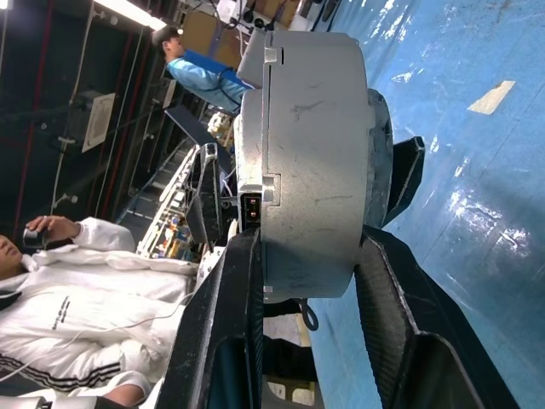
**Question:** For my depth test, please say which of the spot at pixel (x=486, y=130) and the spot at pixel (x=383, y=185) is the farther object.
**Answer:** The spot at pixel (x=486, y=130)

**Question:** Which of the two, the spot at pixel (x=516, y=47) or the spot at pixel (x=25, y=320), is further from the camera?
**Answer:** The spot at pixel (x=25, y=320)

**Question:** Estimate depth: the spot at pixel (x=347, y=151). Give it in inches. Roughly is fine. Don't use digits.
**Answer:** Three inches

